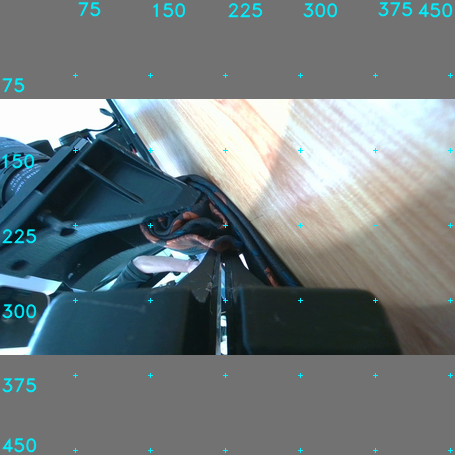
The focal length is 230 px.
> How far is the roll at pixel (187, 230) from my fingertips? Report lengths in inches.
1.2
